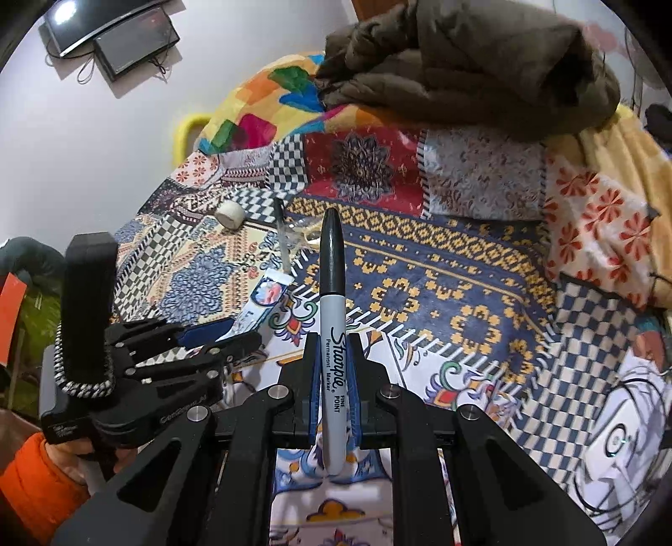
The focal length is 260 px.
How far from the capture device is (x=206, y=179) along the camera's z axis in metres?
0.62

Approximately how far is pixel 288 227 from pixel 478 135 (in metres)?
0.26

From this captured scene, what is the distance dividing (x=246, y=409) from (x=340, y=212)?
0.25m

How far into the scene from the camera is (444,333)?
7.06 inches

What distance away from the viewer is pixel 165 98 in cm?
86.5

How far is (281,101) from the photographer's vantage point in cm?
52.0

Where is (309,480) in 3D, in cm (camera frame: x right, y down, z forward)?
(-1.4, 14.8, 14.6)

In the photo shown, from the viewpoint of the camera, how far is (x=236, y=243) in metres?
0.32

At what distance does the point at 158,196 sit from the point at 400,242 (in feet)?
2.20

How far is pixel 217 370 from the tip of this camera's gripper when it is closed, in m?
0.07

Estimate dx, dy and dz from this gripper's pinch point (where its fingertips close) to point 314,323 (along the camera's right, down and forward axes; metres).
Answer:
(-0.013, 0.003, 0.091)

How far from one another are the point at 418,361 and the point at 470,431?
0.405 feet

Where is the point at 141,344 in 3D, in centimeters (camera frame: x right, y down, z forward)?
(-13.9, 5.0, 15.2)

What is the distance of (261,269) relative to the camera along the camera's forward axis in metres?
0.28

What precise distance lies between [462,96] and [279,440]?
12.41 inches

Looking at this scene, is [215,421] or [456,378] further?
[456,378]

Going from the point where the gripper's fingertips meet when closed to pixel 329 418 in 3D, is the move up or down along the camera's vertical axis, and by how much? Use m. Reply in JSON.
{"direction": "down", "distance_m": 0.025}

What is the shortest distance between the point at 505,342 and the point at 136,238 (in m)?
0.63

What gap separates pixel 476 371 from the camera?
6.10 inches

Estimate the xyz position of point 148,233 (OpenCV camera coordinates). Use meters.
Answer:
(-0.347, -0.085, 0.407)

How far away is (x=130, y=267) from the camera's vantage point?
38.7 cm

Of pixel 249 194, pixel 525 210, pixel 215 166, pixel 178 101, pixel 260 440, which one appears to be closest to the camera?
pixel 260 440

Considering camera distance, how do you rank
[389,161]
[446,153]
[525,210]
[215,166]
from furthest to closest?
[215,166] > [389,161] > [446,153] > [525,210]

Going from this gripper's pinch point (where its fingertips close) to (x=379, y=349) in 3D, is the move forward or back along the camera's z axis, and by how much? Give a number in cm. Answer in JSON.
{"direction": "forward", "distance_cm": 6.1}

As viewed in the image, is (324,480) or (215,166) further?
(215,166)

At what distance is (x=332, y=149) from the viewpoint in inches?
14.22

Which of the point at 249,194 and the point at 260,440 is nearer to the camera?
the point at 260,440
